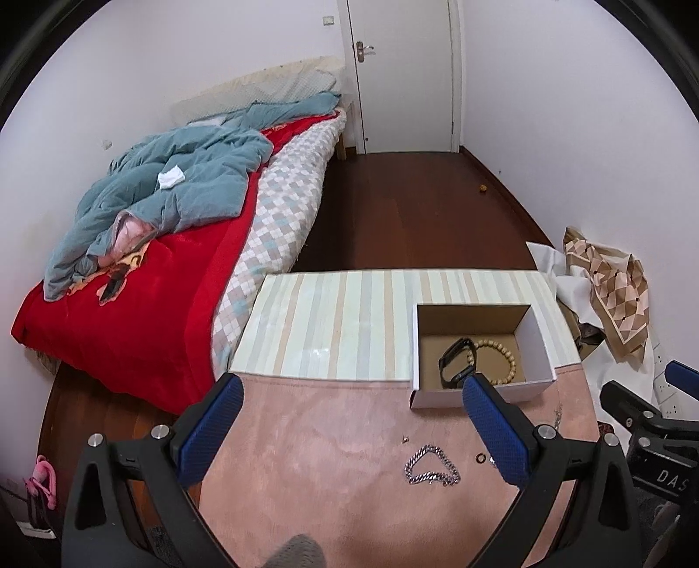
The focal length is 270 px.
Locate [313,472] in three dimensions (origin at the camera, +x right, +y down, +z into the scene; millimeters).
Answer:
(-46, 215, 274)

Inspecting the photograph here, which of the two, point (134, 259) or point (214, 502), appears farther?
point (134, 259)

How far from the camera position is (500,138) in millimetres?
1326

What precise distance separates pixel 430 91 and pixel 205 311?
2305mm

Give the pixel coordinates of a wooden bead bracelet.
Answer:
[502, 360]

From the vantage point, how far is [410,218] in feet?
4.51

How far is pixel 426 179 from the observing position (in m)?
1.70

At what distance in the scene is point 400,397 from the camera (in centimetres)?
33.1

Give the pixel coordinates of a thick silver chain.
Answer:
(430,465)

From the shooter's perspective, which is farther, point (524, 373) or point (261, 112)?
point (261, 112)

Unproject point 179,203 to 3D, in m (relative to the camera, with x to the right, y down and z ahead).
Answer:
(-0.466, -0.252, 0.583)

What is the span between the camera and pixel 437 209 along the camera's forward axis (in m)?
1.42

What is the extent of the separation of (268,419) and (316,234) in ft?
3.74

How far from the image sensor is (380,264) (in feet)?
3.79

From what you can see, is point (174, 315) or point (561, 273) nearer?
point (174, 315)

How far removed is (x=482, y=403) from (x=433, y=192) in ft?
5.61

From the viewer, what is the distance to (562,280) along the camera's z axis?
0.69m

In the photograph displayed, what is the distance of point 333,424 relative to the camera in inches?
12.44

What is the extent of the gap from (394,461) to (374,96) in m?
2.34

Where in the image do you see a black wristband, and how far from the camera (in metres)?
(454, 351), 0.345 metres

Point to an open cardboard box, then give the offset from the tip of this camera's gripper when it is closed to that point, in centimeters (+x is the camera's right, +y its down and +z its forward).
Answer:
[542,349], offset (24.7, 3.4, 14.8)
